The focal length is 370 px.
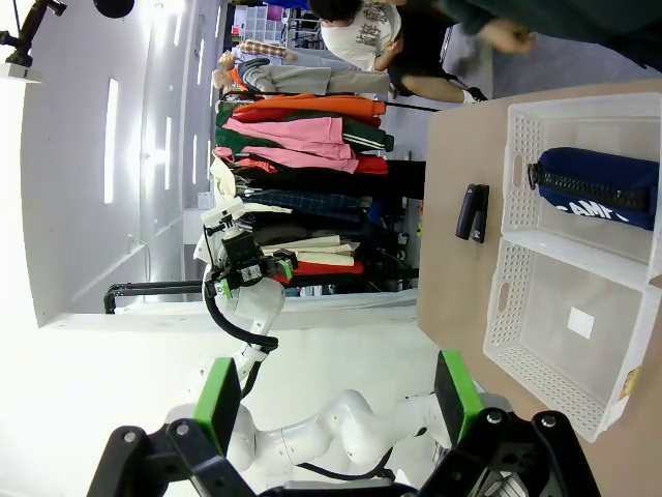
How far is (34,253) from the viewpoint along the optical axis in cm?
157.2

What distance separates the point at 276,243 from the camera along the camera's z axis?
2.01m

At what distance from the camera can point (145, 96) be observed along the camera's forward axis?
3.44 meters

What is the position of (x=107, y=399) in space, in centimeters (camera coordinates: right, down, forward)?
(-124.3, 80.1, 170.1)

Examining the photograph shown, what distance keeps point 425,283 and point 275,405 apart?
1401 mm

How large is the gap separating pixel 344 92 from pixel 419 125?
0.68 m

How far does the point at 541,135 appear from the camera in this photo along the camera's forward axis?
0.53 m

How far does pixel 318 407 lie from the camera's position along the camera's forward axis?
6.793 ft

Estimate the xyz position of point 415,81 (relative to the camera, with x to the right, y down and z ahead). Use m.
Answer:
(0.418, -0.871, 1.734)

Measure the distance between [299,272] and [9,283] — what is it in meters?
1.69

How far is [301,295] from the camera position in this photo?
2604 millimetres

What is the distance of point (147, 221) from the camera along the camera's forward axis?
3.76 m

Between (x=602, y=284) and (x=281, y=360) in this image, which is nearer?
(x=602, y=284)

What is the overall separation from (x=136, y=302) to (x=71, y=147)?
1.13m

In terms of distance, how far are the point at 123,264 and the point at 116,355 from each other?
156.2 centimetres

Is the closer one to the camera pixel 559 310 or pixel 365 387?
pixel 559 310

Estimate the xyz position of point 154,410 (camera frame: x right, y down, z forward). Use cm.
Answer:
(-96.9, 85.3, 176.5)

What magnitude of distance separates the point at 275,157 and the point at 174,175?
380.7cm

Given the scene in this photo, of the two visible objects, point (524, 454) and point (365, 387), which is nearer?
point (524, 454)

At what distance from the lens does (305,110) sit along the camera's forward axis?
5.724 feet

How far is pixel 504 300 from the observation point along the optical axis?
0.60 meters

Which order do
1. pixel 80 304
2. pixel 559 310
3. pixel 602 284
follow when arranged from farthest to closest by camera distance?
1. pixel 80 304
2. pixel 559 310
3. pixel 602 284

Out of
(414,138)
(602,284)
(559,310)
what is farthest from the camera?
(414,138)
